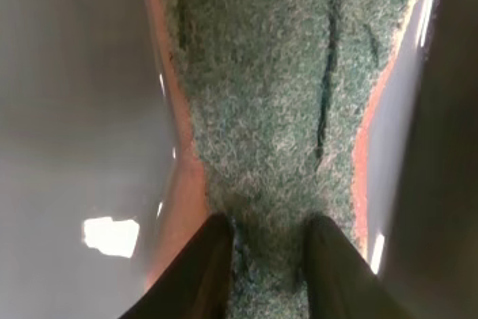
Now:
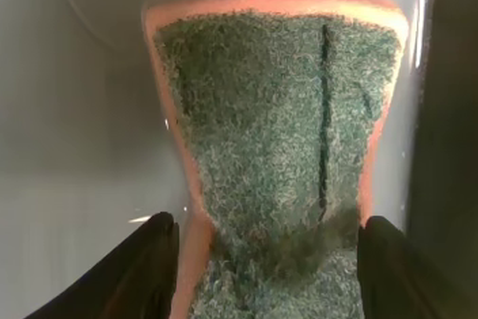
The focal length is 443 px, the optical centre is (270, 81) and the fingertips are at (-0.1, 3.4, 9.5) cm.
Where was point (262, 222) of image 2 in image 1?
[256, 169]
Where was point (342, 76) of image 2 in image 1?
[353, 16]
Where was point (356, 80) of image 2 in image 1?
[366, 22]
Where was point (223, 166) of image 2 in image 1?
[218, 108]
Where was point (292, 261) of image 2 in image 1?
[285, 210]
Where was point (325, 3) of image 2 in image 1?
out of view
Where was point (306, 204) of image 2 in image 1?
[303, 152]
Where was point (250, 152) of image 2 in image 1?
[249, 93]
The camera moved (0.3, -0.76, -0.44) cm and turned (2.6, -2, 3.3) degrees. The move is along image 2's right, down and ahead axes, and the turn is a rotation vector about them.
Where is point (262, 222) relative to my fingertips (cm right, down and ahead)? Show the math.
Same point in image 1: (256, 169)
Lens distortion: small
With the camera's turn undone = (256, 169) rotated by (-2.6, 2, -3.3) degrees = (277, 190)
Disparity in y = 190 − 222 = -32 px
Pixels from centre = 190 − 81 = 109 px
Depth = (focal length × move down − pixels from centre × move ahead) / disparity = (443 × (-0.76) − 109 × (-0.44)) / (-32) = (-336.68 − (-47.96)) / (-32) = -288.72 / (-32) = 9.0 cm
Right of the camera = (x − centre x) × depth / focal length = (262 − 270) × 9.0 / 443 = -0.2 cm
Down from the camera = (y − centre y) × depth / focal length = (222 − 81) × 9.0 / 443 = 2.9 cm
From the fingertips = (right, down, depth) − fingertips = (-0.2, 2.9, 9.0) − (-0.1, 3.4, 9.5) = (-0.1, -0.5, -0.5) cm
Between the fingers? yes
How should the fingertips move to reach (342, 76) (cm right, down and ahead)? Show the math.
Same point in image 1: (353, 16)
Lens distortion: small
With the camera's turn undone = (353, 16) rotated by (-2.6, 2, -3.3) degrees = (365, 31)
Disparity in y = 31 − 76 = -45 px
Pixels from centre = 31 − 81 = -50 px
Depth = (focal length × move down − pixels from centre × move ahead) / disparity = (443 × (-0.76) − (-50) × (-0.44)) / (-45) = (-336.68 − 22) / (-45) = -358.68 / (-45) = 8.0 cm
Right of the camera = (x − centre x) × depth / focal length = (342 − 270) × 8.0 / 443 = 1.3 cm
Down from the camera = (y − centre y) × depth / focal length = (76 − 81) × 8.0 / 443 = -0.1 cm
From the fingertips = (right, down, depth) − fingertips = (1.3, -0.1, 8.0) − (-0.1, 3.4, 9.5) = (1.4, -3.5, -1.5) cm
Between the fingers? no
